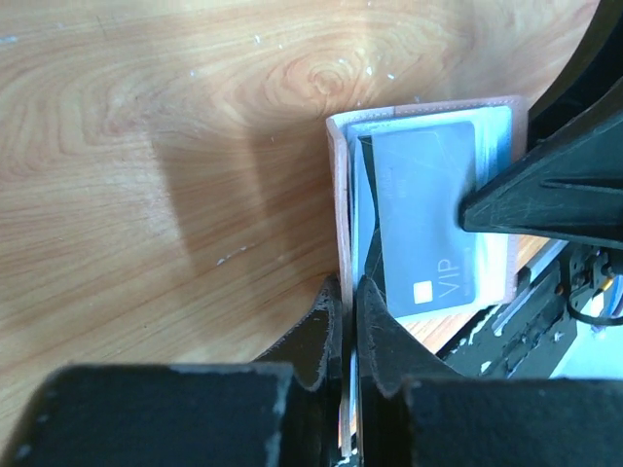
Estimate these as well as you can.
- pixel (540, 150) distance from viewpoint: 156 mm.
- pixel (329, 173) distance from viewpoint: 181 mm.
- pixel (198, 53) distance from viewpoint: 142 mm.
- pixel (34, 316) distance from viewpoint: 126 mm.
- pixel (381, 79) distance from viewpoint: 192 mm.
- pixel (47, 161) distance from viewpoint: 123 mm.
